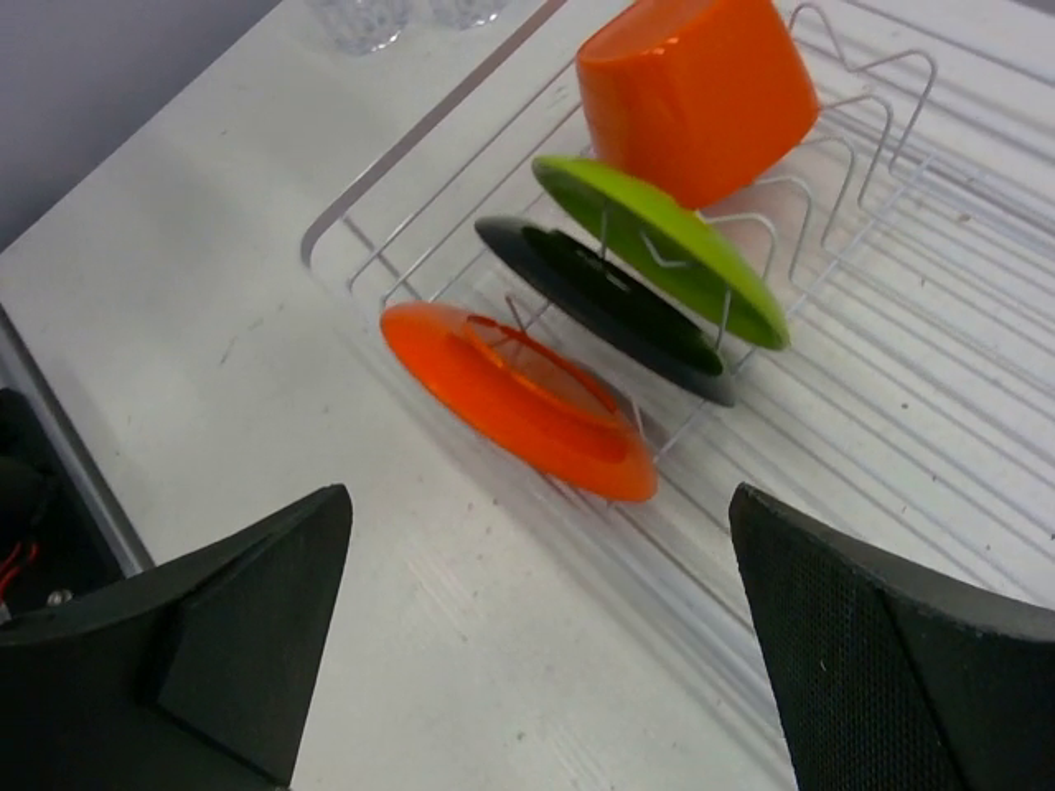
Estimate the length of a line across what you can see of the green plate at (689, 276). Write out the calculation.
Real size ≈ 12.5 cm
Edges: (558, 157), (789, 341)
Size in pixels = √((789 - 558)² + (341 - 157)²) = 295 px
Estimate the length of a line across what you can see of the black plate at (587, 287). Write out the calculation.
Real size ≈ 13.2 cm
Edges: (487, 217), (733, 389)
Size in pixels = √((733 - 487)² + (389 - 217)²) = 300 px
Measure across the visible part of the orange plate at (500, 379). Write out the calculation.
Real size ≈ 13.9 cm
Edges: (387, 309), (655, 481)
Size in pixels = √((655 - 387)² + (481 - 309)²) = 318 px
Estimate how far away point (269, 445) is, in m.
0.422
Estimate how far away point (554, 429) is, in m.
0.251
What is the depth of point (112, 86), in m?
0.573
